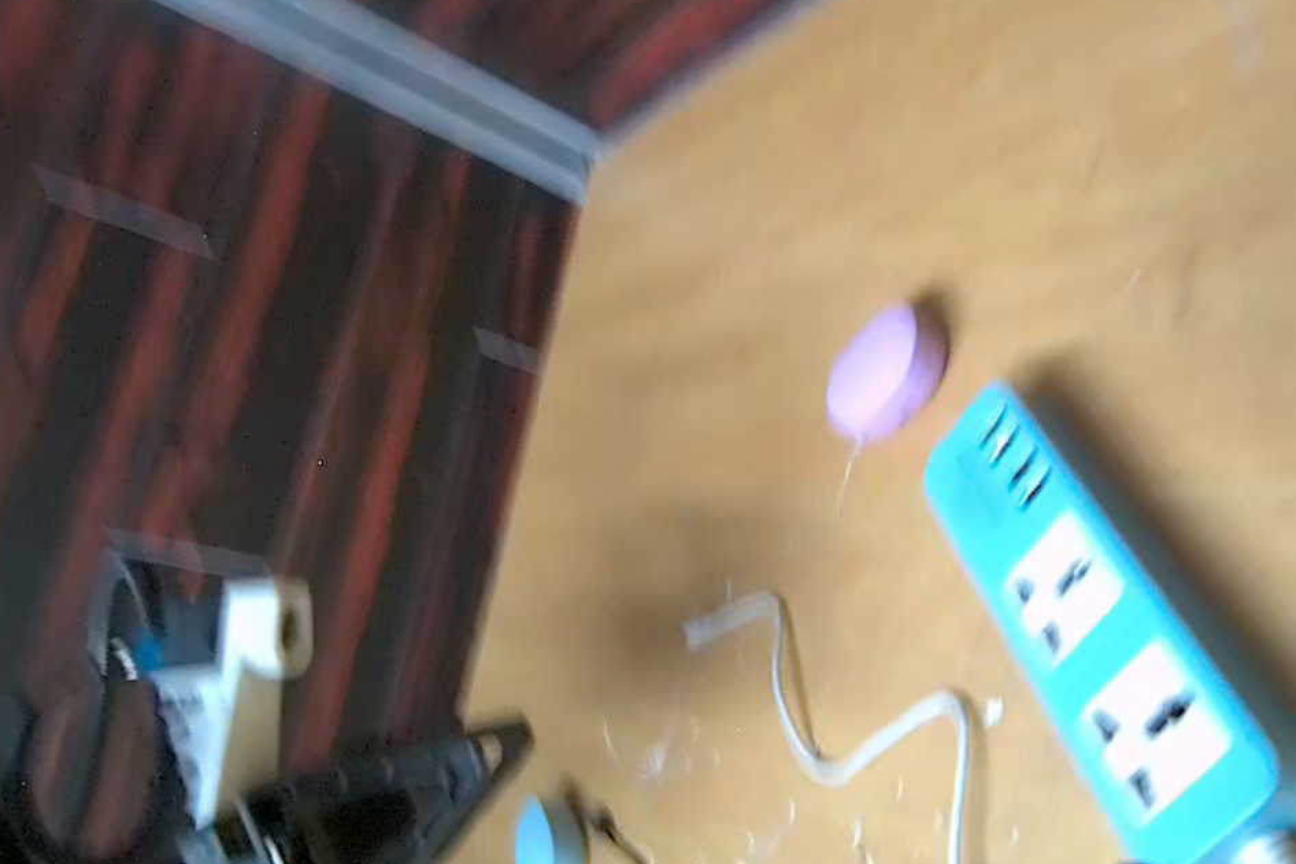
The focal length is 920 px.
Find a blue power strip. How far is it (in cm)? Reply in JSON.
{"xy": [1199, 759], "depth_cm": 24.5}
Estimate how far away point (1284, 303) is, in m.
0.293
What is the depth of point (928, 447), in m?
0.405
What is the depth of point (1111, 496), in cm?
32.0
